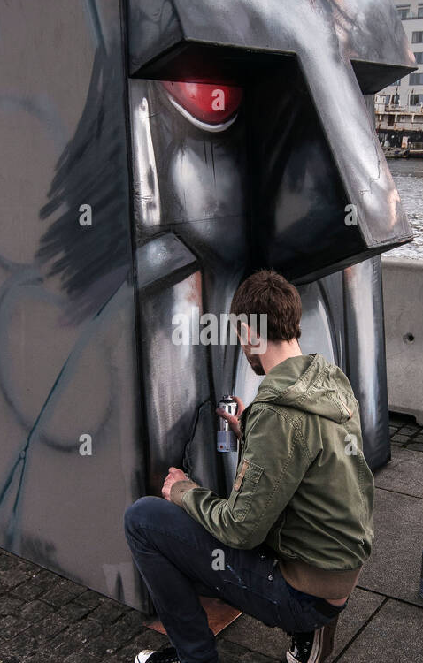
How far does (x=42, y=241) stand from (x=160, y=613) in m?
1.73

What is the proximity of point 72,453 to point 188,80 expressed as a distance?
1.74 metres

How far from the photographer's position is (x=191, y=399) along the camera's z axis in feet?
11.6

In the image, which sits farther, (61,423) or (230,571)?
(61,423)

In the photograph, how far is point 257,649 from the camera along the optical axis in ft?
10.8

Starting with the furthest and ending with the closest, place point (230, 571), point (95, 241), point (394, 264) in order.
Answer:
point (394, 264) → point (95, 241) → point (230, 571)

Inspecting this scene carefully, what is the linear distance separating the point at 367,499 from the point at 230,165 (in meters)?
1.72

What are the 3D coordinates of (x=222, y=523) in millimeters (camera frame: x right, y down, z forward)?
(37, 645, 2594)

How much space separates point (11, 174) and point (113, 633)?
2.15 meters

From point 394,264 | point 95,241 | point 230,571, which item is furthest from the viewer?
point 394,264

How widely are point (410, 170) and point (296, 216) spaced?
6487 cm

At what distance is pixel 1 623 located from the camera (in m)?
3.48

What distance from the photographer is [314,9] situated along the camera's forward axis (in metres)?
3.71

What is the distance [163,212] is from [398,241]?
1.25 meters

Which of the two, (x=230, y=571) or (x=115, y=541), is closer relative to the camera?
(x=230, y=571)

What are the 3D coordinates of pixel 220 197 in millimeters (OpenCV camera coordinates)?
(43, -612, 3638)

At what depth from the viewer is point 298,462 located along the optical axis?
8.20 feet

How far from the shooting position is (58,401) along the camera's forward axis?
3.67 meters

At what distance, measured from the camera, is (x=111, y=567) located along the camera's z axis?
3595 mm

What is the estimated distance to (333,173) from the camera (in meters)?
3.55

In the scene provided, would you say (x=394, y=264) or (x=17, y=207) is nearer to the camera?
(x=17, y=207)

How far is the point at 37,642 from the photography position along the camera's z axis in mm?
3340

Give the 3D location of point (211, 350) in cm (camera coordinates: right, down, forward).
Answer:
(0, 9, 363)
